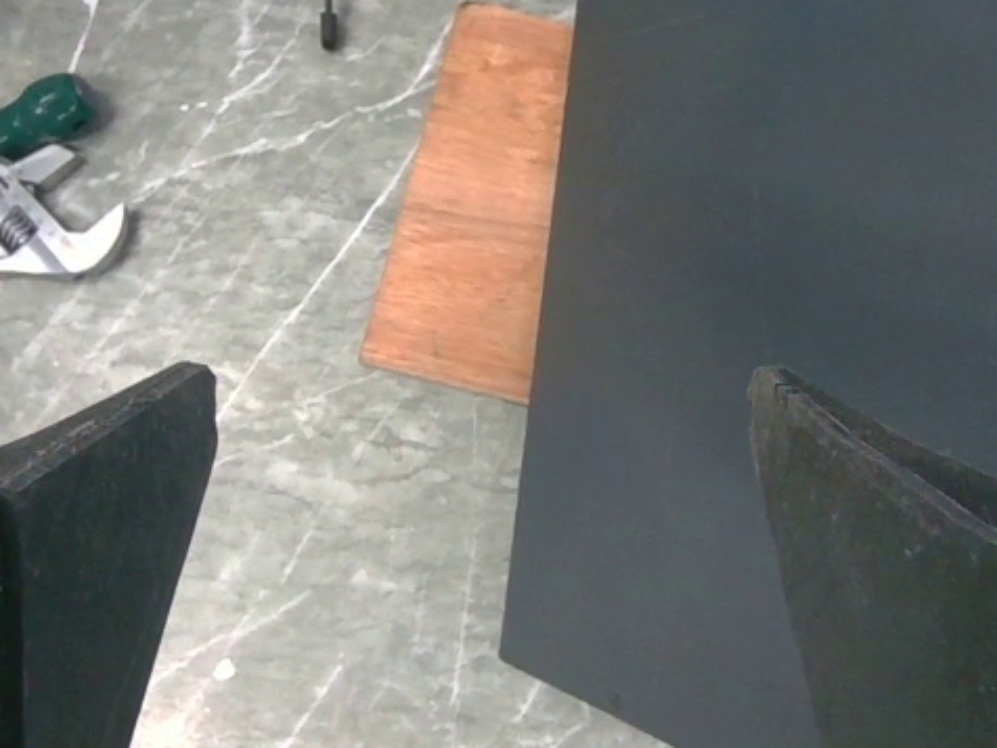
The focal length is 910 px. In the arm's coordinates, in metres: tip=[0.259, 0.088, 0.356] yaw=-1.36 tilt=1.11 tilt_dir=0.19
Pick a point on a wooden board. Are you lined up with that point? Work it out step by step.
Wooden board: at (453, 317)
Going straight down, the gripper lands at: (479, 456)
Gap right in the picture ≈ -0.015 m
Gap up in the picture ≈ 0.073 m
Picture right, in the arm's axes = (cos(yaw), sin(yaw)) = (cos(-1.36), sin(-1.36)) = (0.209, -0.978)
Picture up, in the arm's axes = (-sin(yaw), cos(yaw)) = (0.978, 0.209)
Move = gap right · picture right + gap up · picture up = -0.015 · (0.209, -0.978) + 0.073 · (0.978, 0.209) = (0.068, 0.030) m
Target = tip + move = (0.259, 0.088) + (0.068, 0.030) = (0.327, 0.118) m
Distance to move = √(0.068² + 0.030²) = 0.074 m
Lined up (within 0.02 m)? 0.074 ≥ 0.02, so no
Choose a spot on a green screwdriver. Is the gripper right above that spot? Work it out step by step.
Green screwdriver: at (47, 114)
Going straight down, the gripper lands at: (479, 456)
Gap right in the picture ≈ -0.236 m
Gap up in the picture ≈ 0.179 m
Picture right, in the arm's axes = (cos(yaw), sin(yaw)) = (cos(-1.36), sin(-1.36)) = (0.209, -0.978)
Picture up, in the arm's axes = (-sin(yaw), cos(yaw)) = (0.978, 0.209)
Move = gap right · picture right + gap up · picture up = -0.236 · (0.209, -0.978) + 0.179 · (0.978, 0.209) = (0.126, 0.268) m
Target = tip + move = (0.259, 0.088) + (0.126, 0.268) = (0.385, 0.356) m
Distance to move = √(0.126² + 0.268²) = 0.296 m
Lined up (within 0.02 m)? 0.296 ≥ 0.02, so no
